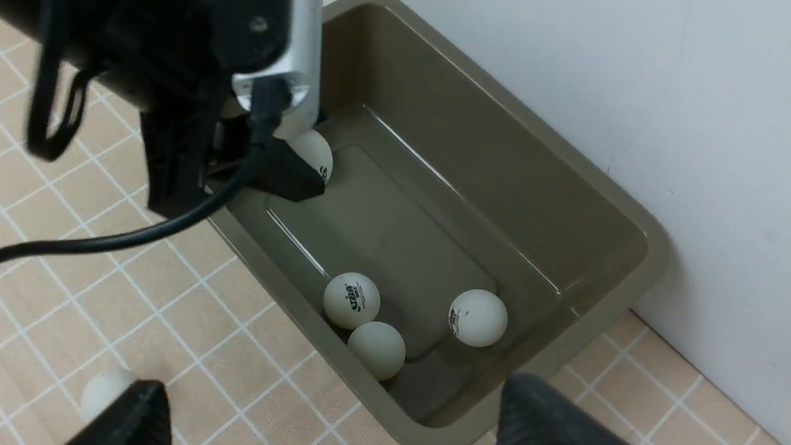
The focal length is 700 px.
Question: I'm about to grab the ball at (478, 312). How wide is it, in cm? Roughly is fine.
Answer: I'd say 4 centimeters.

